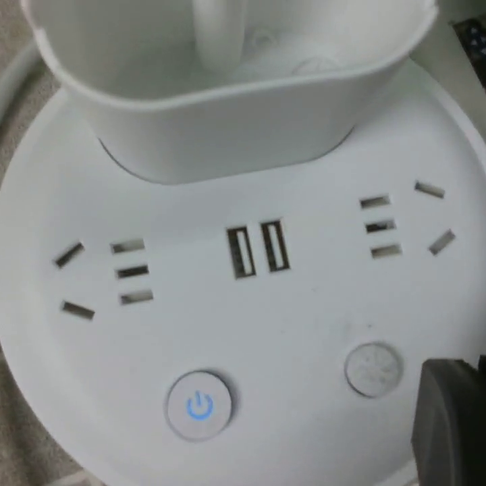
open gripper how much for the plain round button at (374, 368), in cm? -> About 1.4 cm.
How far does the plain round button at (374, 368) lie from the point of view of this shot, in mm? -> 145 mm.
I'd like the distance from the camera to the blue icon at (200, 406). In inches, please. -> 5.5 in from the camera.
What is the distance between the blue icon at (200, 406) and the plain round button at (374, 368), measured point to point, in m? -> roughly 0.042 m
